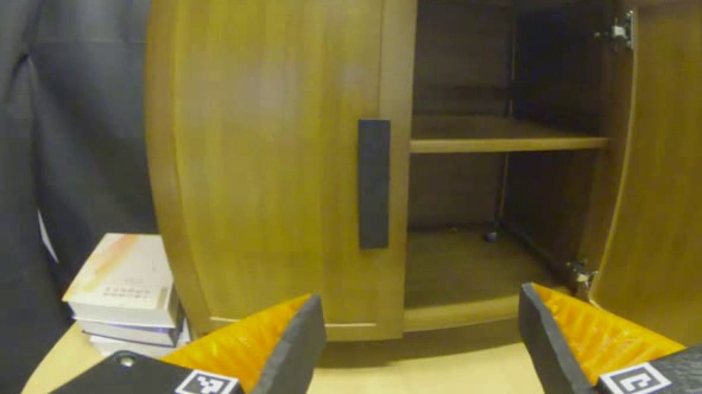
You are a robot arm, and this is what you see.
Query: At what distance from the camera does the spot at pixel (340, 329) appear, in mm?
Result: About 517 millimetres
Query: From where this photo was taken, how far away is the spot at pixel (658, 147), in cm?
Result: About 32.7 centimetres
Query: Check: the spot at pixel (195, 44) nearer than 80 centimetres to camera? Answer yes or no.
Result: Yes
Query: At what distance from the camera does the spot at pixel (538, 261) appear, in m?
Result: About 0.671 metres
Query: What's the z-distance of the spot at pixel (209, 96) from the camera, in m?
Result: About 0.369 metres
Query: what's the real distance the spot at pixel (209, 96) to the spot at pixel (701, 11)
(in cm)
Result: About 54.0 centimetres
